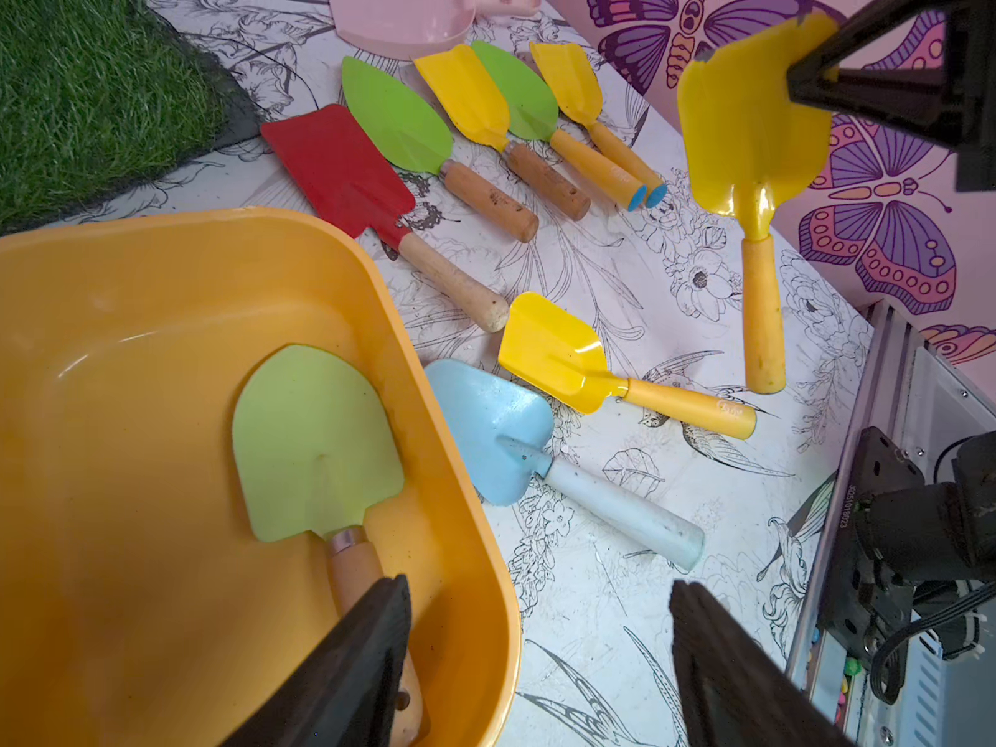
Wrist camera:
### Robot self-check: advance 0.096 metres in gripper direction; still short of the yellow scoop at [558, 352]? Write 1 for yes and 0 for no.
1

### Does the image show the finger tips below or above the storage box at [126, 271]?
below

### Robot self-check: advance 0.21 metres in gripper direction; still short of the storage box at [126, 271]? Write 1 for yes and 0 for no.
0

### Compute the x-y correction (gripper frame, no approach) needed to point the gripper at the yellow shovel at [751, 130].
0.104 metres right and 0.092 metres up

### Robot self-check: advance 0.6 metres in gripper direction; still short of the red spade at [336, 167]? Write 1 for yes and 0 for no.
0

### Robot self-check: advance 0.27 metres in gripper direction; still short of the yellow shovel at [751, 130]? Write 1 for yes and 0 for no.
0

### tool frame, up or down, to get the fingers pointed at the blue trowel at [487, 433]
down

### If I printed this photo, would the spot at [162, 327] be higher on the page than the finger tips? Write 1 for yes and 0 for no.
1

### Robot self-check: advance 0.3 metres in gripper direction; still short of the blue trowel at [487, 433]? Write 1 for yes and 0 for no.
0

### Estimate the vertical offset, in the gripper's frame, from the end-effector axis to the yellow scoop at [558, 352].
0.035 metres down

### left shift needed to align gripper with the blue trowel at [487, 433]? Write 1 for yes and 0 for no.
1

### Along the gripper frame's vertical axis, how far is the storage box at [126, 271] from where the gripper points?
0.039 metres up

